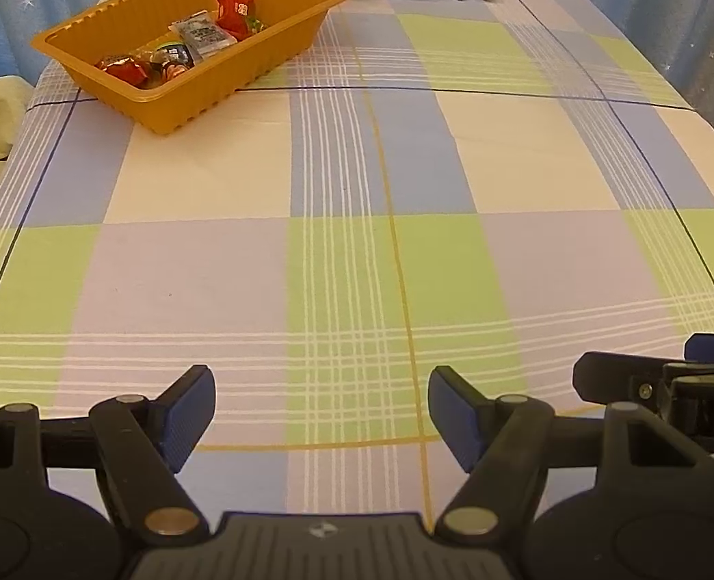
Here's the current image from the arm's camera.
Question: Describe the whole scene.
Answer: A table is covered with a pastel cloth in green, blue, cream and pinkish grey. An orange-yellow tray holding a few small wrapped items sits toward the upper left, and black gripper parts fill the bottom of the view.

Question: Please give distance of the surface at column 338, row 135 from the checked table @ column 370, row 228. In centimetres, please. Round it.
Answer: 11 centimetres.

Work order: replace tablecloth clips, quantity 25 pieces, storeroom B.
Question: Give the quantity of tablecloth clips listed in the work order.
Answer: The work order lists 25 pieces.

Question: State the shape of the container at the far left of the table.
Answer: Rectangular, with sloping sides

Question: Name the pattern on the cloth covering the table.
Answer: Plaid checks with thin lines

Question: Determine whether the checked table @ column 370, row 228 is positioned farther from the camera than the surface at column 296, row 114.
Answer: No.

